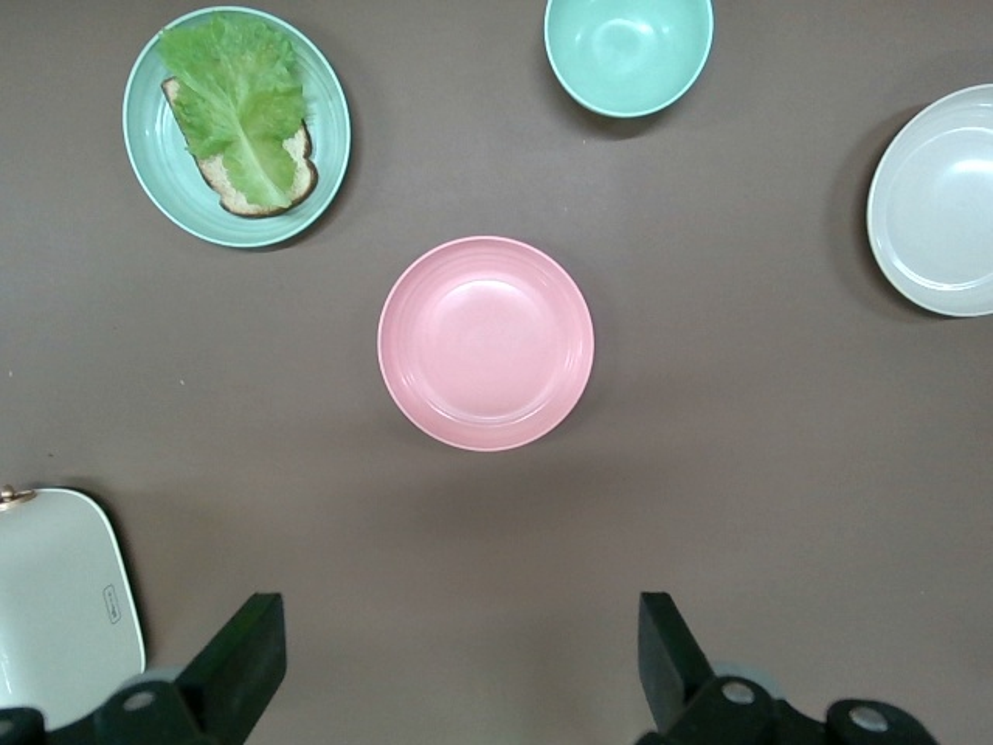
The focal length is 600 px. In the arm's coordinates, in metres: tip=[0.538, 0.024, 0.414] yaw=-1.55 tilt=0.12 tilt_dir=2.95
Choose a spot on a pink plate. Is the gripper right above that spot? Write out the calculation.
Pink plate: at (486, 343)
Spot straight below the gripper: (501, 356)
Gap right in the picture ≈ -0.014 m
Gap up in the picture ≈ 0.012 m
Picture right, in the arm's axes = (cos(yaw), sin(yaw)) = (cos(-1.55), sin(-1.55)) = (0.021, -1.000)
Picture up, in the arm's axes = (-sin(yaw), cos(yaw)) = (1.000, 0.021)
Move = gap right × picture right + gap up × picture up = -0.014 × (0.021, -1.000) + 0.012 × (1.000, 0.021) = (0.012, 0.014) m
Target = tip + move = (0.538, 0.024) + (0.012, 0.014) = (0.550, 0.038) m
Length of the move = √(0.012² + 0.014²) = 0.018 m
Lined up (within 0.02 m)? 0.018 < 0.02, so yes
